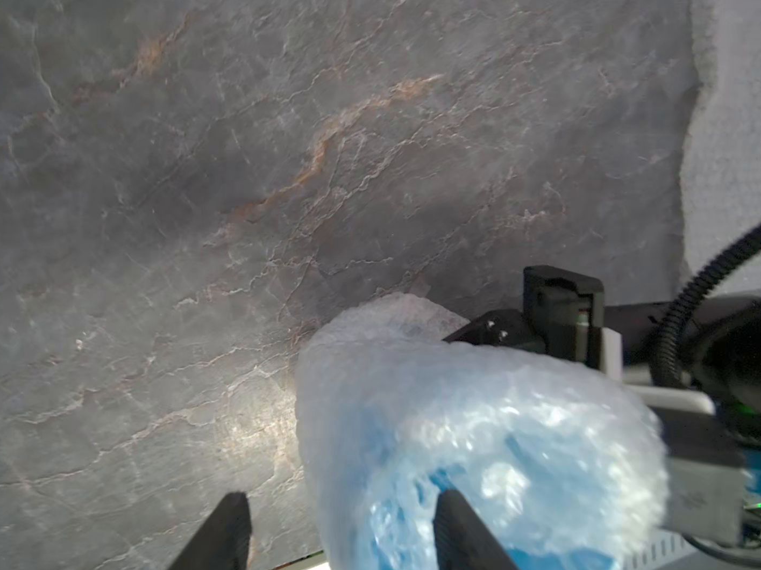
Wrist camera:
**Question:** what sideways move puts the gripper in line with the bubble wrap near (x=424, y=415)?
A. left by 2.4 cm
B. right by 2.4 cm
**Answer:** B

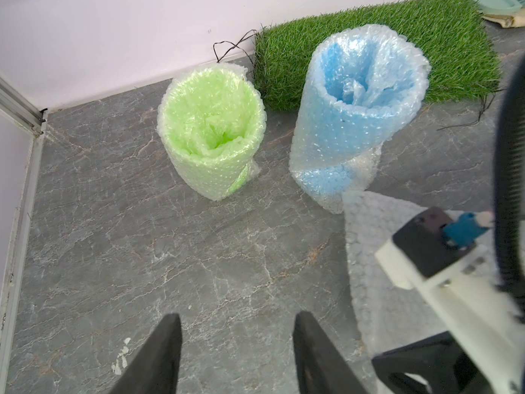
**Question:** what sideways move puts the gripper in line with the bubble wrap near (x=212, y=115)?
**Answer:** Left by 1.9 cm

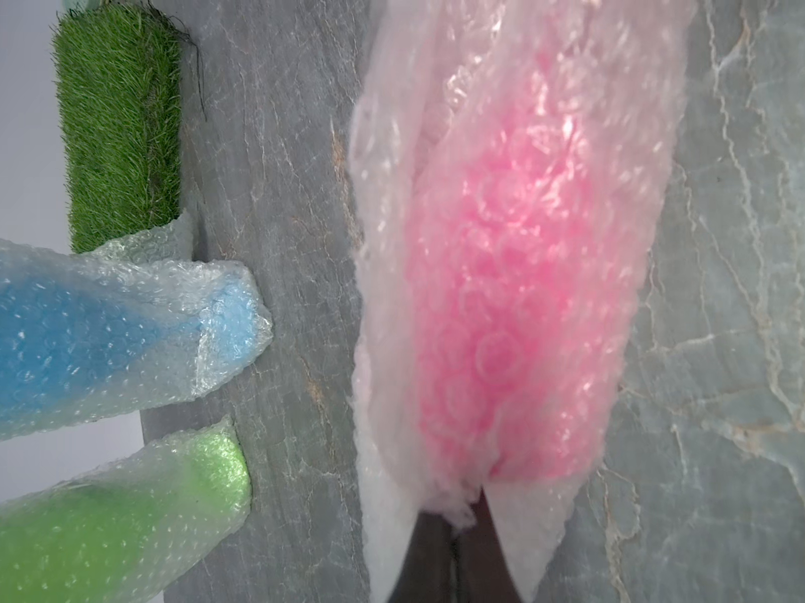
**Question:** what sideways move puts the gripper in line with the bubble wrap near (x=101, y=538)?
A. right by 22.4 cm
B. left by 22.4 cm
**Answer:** B

